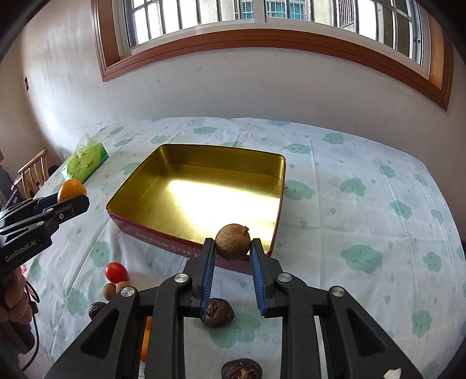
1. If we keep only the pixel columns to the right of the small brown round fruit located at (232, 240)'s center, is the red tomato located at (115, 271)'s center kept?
no
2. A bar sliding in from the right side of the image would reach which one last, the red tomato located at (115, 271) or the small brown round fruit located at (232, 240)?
the red tomato
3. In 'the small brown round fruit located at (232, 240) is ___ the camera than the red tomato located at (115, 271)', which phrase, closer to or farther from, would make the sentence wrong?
farther from
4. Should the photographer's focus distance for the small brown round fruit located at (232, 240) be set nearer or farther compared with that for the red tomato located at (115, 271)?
nearer
